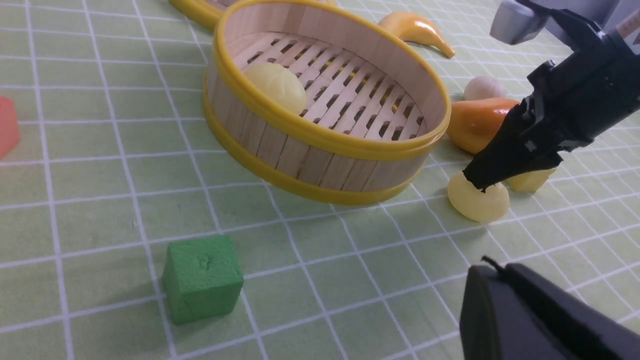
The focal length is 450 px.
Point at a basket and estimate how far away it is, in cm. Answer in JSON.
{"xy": [341, 153], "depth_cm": 32.8}
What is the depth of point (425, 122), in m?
0.430
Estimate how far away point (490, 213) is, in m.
0.392
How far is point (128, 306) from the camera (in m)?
0.255
